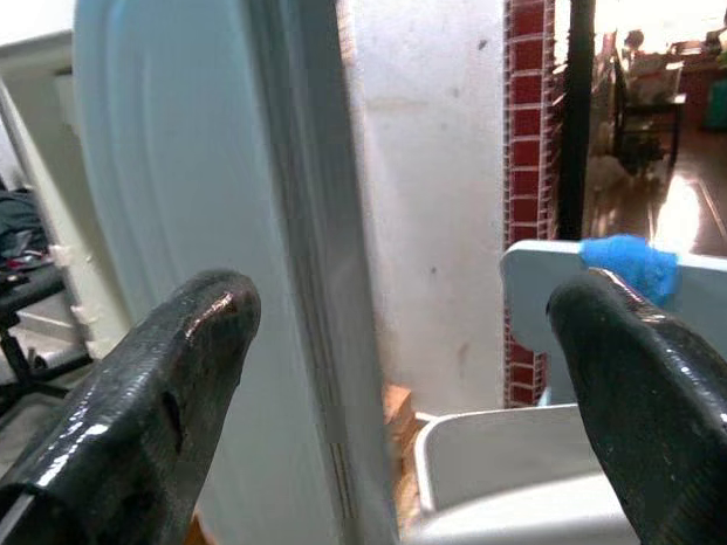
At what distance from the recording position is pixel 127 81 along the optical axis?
0.205m

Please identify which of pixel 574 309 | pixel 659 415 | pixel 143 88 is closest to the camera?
pixel 659 415

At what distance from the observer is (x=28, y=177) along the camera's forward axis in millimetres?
810

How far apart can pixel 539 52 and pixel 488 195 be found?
0.254m

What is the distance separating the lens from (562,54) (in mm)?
755

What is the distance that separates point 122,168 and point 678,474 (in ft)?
0.772

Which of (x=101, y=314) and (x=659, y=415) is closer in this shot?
(x=659, y=415)

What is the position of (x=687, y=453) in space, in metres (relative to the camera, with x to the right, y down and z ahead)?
(0.041, 0.023, 0.060)

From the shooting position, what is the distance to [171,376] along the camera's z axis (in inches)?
2.53

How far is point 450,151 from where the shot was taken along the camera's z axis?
34.68 inches

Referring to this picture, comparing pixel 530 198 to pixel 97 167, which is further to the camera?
pixel 530 198

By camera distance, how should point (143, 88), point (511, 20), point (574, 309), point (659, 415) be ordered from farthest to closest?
point (511, 20)
point (143, 88)
point (574, 309)
point (659, 415)

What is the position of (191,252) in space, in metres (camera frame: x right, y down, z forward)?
(-0.086, -0.010, 0.235)

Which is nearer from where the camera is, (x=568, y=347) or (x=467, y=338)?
(x=568, y=347)

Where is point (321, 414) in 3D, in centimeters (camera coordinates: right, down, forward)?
(-2.4, 7.9, 26.1)

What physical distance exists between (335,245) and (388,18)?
0.756m

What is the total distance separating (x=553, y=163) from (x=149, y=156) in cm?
73.6

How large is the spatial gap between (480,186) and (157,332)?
2.839 feet

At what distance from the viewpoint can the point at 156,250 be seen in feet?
0.772

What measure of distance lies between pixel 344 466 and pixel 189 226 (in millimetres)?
163

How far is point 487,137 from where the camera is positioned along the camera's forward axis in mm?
844

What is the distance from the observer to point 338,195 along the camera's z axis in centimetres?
23.0

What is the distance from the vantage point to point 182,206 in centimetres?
22.6
